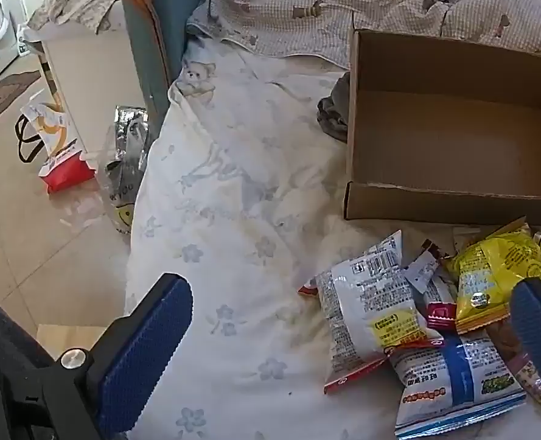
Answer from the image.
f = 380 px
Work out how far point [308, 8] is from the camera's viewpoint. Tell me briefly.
68 cm from the camera.

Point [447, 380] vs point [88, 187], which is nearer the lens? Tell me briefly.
Going with point [447, 380].

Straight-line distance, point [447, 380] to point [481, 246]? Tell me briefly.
Estimated: 11 cm.

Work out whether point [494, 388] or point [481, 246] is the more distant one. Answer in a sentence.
I think point [481, 246].

